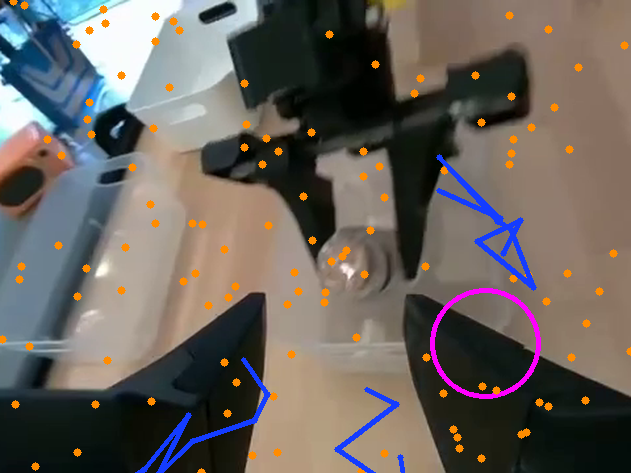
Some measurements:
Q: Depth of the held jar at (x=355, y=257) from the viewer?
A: 21.2cm
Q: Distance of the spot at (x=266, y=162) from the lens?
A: 24.6cm
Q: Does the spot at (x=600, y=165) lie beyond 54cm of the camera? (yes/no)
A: no
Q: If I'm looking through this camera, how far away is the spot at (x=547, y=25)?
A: 41.3cm
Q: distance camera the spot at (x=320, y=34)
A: 17.6cm
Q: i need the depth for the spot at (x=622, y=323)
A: 26.7cm
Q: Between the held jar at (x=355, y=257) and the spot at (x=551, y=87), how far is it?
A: 27.8cm
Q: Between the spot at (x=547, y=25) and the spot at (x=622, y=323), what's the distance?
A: 29.1cm
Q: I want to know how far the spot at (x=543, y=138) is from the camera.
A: 35.2cm
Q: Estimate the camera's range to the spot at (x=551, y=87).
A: 37.5cm
